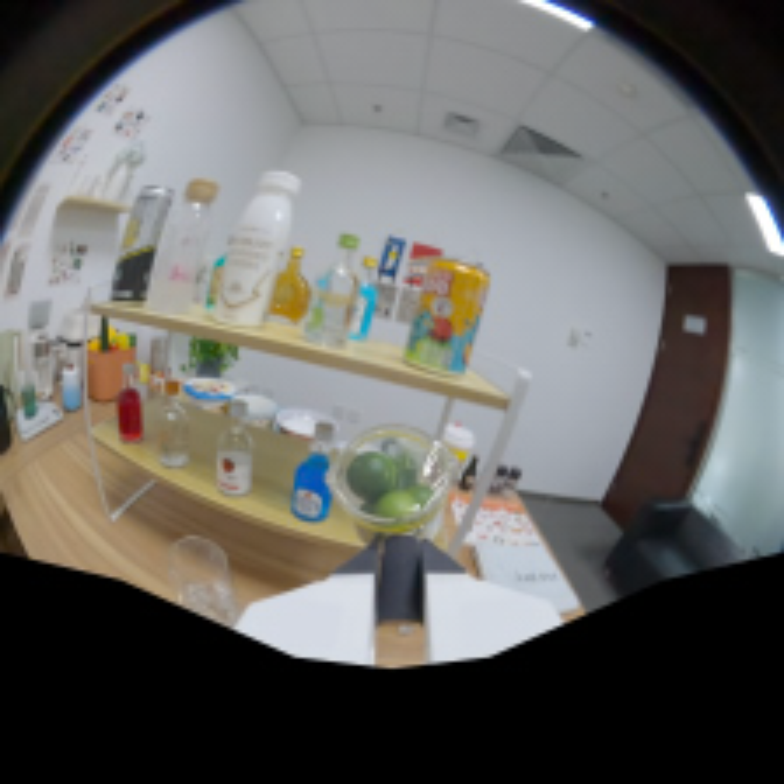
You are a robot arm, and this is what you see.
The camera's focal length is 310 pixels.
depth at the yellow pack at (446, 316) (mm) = 226
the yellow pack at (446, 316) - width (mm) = 50
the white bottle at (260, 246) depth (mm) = 216
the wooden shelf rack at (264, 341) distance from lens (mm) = 218
